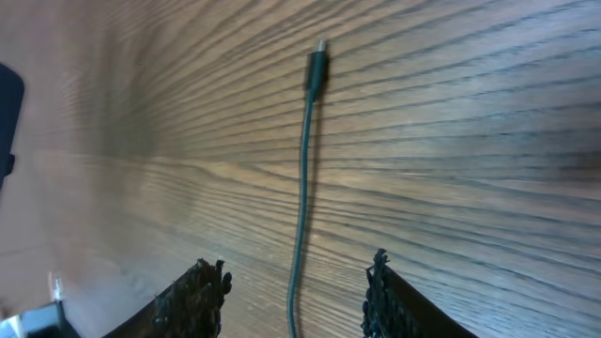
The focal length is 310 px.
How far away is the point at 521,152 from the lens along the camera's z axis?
0.119 meters

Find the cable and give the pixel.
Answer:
(303,178)

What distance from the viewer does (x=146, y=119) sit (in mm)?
311

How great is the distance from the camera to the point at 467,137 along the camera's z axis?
13.0 cm

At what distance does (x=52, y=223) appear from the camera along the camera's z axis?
2.249 feet

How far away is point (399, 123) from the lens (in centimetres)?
14.8

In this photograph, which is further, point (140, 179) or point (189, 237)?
point (140, 179)

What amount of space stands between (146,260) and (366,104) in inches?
13.47

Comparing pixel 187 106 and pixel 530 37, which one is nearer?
pixel 530 37

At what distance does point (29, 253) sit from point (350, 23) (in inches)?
35.87

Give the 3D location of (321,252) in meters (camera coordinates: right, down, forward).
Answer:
(0.015, 0.053, 0.193)

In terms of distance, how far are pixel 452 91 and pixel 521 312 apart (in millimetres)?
99

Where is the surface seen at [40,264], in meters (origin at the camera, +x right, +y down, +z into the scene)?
(-0.624, 0.235, 0.732)

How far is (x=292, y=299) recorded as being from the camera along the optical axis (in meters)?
0.212

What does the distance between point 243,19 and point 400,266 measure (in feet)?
0.592

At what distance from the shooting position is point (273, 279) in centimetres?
22.7

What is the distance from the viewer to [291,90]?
0.186m

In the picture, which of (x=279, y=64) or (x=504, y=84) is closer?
(x=504, y=84)
